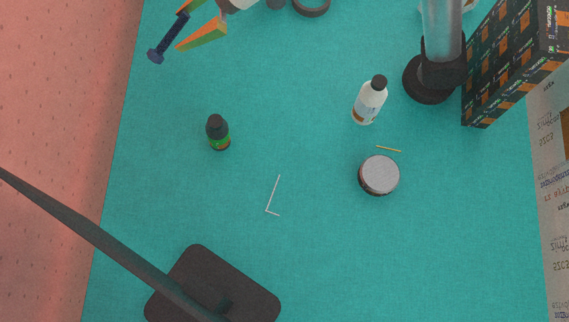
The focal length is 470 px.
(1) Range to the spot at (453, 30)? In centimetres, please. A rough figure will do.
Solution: The camera is 84 centimetres from the spot at (453, 30).
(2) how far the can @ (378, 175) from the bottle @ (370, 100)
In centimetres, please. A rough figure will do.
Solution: About 15 centimetres apart.
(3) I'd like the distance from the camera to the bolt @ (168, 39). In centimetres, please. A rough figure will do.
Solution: 95 centimetres.
